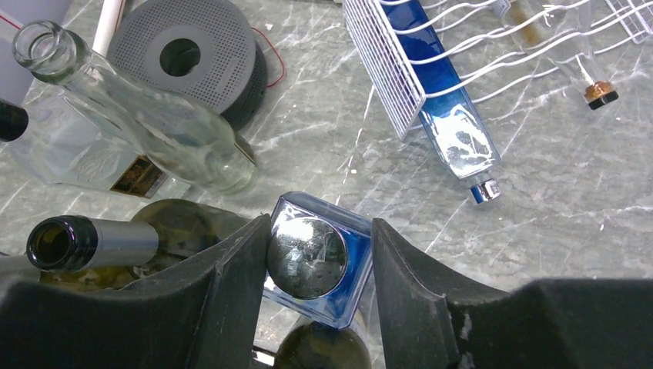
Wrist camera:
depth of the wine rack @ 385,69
39.0 cm

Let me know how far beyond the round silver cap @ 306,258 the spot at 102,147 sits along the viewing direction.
16.7 cm

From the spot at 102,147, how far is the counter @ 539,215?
50.6 cm

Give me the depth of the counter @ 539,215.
43.5 cm

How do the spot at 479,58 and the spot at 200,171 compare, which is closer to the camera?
the spot at 200,171

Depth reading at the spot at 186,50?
45.5 cm

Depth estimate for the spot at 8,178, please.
48.0 cm

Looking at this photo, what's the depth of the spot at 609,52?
47.0 cm

